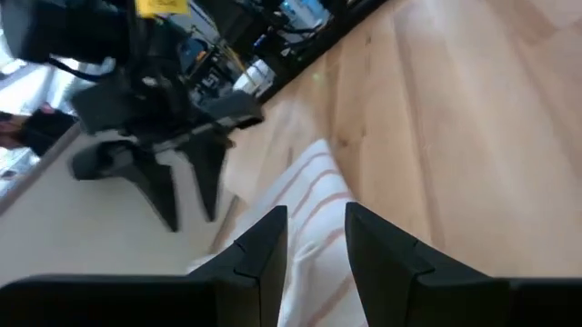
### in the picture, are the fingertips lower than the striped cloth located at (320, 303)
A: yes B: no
B

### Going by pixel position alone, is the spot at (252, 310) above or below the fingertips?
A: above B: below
B

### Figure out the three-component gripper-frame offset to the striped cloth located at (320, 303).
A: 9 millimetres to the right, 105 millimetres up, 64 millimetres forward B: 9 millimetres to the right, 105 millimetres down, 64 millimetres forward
B

